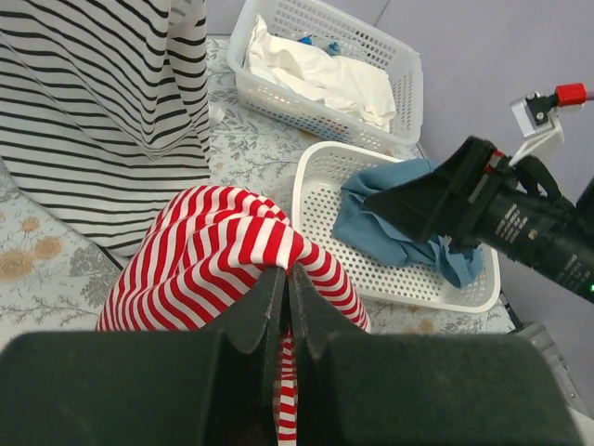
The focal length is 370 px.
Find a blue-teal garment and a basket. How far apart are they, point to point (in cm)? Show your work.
Blue-teal garment: pixel (359, 228), depth ≈ 60.3 cm
Basket: pixel (290, 19), depth ≈ 70.4 cm
Difference in the image plane ≈ 42.2 cm
Depth difference = 70.4 - 60.3 = 10.1 cm
Distance = √(difference in the image plane² + depth difference²) = √(42.2² + 10.1²) = 43.4 cm
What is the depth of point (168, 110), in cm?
40.0
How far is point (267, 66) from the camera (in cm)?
62.2
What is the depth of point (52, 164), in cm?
46.9
